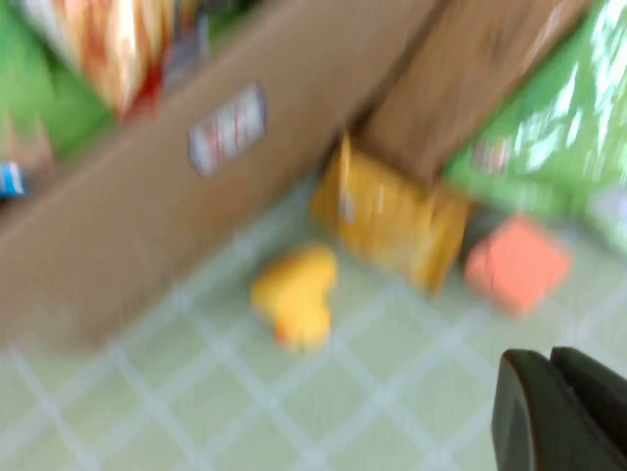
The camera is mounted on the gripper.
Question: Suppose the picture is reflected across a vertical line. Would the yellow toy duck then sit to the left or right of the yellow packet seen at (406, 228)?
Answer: right

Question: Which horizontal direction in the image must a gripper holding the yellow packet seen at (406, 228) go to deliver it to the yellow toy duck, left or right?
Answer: left

